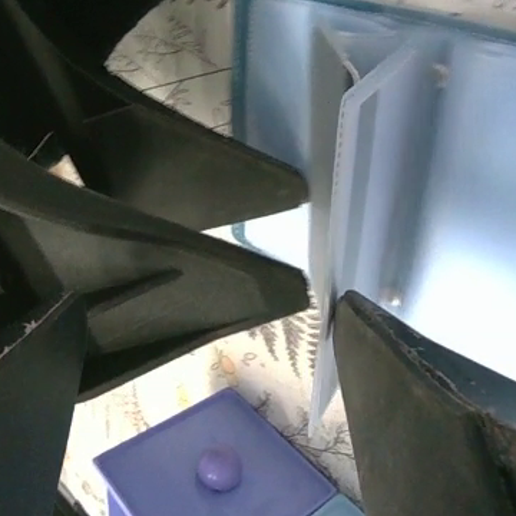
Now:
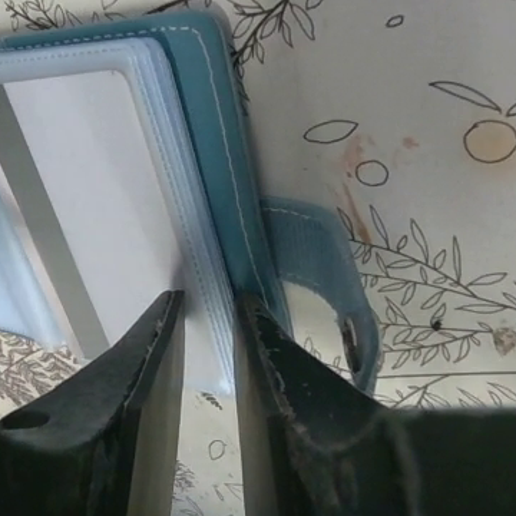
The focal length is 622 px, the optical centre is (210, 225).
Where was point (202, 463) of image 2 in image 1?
hidden
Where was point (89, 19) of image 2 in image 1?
out of view
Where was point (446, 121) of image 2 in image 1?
out of view
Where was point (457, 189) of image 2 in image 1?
out of view
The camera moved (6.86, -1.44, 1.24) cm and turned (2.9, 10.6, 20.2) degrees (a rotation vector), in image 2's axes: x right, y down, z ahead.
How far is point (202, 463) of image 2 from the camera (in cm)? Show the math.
In image 1: hidden, so can't triangulate
Depth: about 20.8 cm
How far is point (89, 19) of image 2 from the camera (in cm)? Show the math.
In image 1: out of view, so can't triangulate
Depth: about 13.6 cm
